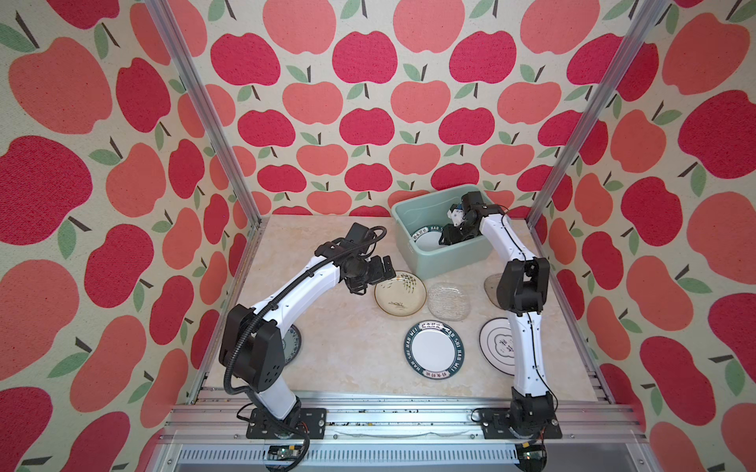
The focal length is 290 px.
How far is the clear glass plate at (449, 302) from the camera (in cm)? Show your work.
Physical size: about 14.4 cm
Edges: (449, 281), (449, 322)
Size in pixels = 322 - 281 = 41 px
Depth = focal length * physical size / size in pixels = 290 * 14.4 / 41 = 101.9 cm
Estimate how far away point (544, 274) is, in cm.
64.6
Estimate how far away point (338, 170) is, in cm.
109.7
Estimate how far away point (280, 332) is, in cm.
46.5
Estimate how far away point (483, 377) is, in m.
0.83
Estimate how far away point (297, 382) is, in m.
0.82
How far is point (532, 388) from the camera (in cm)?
65.8
